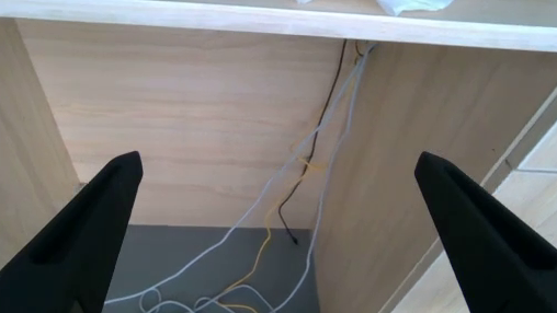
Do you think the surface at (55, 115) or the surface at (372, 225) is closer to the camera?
the surface at (372, 225)

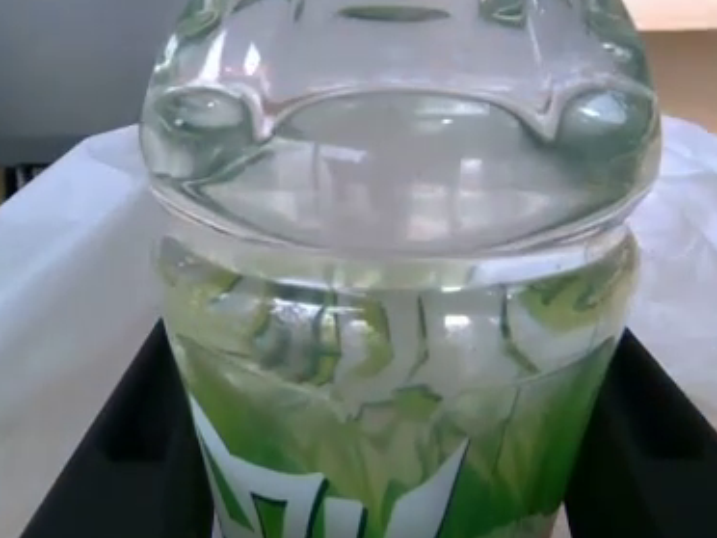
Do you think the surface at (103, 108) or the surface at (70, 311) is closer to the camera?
the surface at (70, 311)

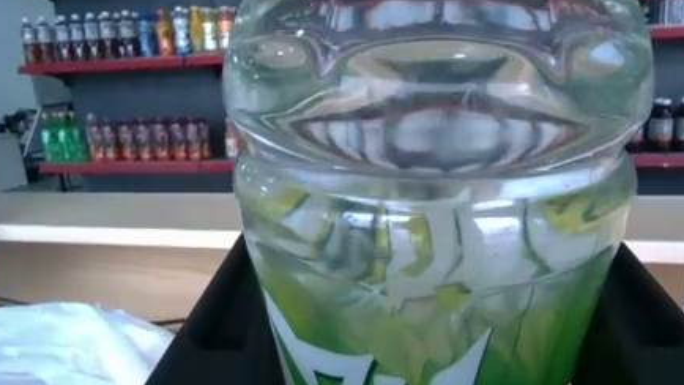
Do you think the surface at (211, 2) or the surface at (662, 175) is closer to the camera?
the surface at (662, 175)

